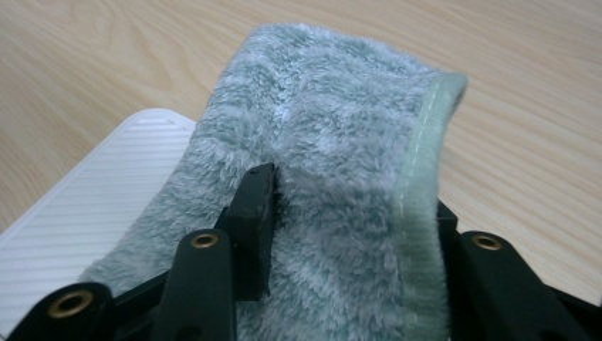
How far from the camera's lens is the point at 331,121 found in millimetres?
84

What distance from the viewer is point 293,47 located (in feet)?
0.343

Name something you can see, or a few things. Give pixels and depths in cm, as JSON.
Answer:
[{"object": "fluffy grey-green cloth", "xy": [334, 155], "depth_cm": 7.8}]

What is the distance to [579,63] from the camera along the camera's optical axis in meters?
0.202

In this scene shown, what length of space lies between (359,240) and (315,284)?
1.6cm

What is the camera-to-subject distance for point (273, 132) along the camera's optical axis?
98mm

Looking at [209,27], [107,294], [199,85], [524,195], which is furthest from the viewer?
[209,27]

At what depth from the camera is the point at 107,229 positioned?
13.0 centimetres

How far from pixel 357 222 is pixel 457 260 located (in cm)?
2.2

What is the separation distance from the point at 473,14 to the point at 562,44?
0.062 metres

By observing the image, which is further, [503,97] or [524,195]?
[503,97]

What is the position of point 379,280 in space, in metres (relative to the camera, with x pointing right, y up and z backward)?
(0.018, -0.025, -0.069)

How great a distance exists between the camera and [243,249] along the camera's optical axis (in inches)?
2.71

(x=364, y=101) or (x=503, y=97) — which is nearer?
(x=364, y=101)

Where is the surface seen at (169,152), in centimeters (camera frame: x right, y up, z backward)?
(-6.4, 0.9, -15.1)

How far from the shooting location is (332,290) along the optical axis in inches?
2.92

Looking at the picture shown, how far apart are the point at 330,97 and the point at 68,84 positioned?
164 mm

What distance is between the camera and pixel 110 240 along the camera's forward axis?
128mm
